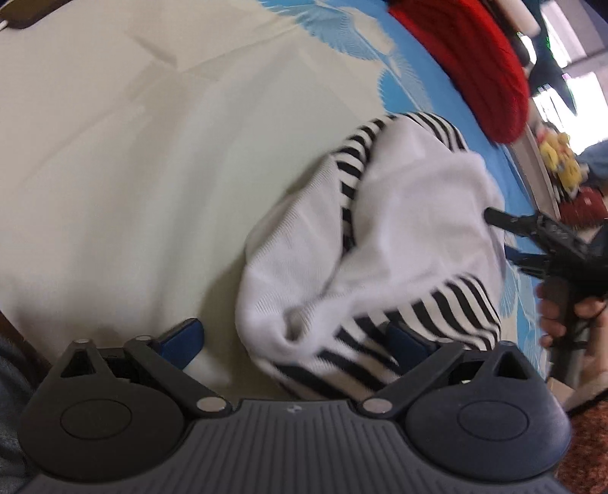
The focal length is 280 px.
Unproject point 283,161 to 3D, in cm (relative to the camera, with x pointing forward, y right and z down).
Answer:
(22.2, -1.1, -7.6)

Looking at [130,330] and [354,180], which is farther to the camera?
[354,180]

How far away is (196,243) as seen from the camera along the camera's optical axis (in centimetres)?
17.0

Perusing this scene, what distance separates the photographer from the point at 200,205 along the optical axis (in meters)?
0.176

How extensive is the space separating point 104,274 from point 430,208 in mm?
224

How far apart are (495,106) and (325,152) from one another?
79.5 cm

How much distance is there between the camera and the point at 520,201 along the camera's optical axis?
0.831 meters

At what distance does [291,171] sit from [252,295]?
0.432 feet

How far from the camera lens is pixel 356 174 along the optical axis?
18.3cm

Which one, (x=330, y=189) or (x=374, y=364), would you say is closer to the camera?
(x=374, y=364)

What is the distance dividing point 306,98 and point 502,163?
0.893 metres

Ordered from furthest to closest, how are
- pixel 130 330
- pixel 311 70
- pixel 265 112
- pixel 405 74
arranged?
pixel 405 74, pixel 311 70, pixel 265 112, pixel 130 330

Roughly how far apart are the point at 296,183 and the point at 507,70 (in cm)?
82.3

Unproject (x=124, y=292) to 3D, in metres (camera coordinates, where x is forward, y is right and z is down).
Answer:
(0.138, -0.098, 0.021)

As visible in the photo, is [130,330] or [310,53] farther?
[310,53]

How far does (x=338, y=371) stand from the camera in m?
0.131

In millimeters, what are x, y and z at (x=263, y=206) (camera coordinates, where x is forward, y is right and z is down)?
(203, -24, -35)

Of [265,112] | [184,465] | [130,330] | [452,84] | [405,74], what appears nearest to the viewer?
[184,465]

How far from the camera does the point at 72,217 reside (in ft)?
0.417

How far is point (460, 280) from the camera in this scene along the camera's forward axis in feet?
0.635

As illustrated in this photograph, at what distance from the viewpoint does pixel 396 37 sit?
0.504 meters

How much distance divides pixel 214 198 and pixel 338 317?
0.365 ft

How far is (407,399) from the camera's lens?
6.2 centimetres
